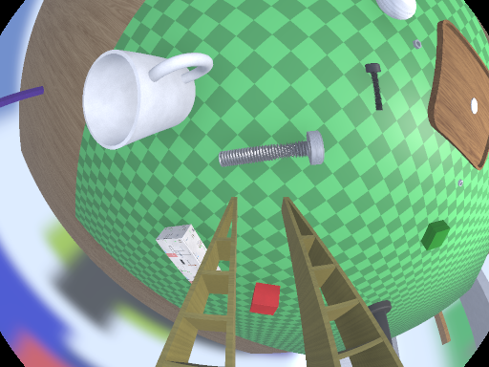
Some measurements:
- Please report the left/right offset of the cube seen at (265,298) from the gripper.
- 2.6 centimeters right
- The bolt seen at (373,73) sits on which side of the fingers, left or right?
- Right
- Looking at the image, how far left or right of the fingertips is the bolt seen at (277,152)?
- 2.2 centimeters right
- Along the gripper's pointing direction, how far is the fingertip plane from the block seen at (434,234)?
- 0.7 centimeters
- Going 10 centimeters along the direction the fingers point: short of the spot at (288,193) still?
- No
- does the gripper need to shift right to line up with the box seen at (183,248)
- No
